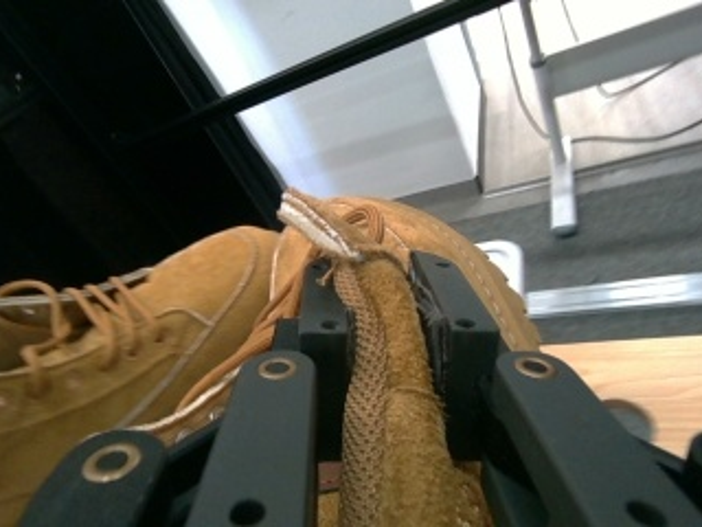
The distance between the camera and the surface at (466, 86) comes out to 1.86 m.
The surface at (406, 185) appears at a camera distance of 1.81 m.
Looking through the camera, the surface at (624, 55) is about 1.40 m away.
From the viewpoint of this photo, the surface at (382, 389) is 0.08 m away.
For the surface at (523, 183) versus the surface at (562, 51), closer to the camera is the surface at (562, 51).
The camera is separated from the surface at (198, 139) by 1.36 m.
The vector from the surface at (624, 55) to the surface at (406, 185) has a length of 0.78 m.
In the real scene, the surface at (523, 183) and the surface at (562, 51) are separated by 0.44 m, point to point.
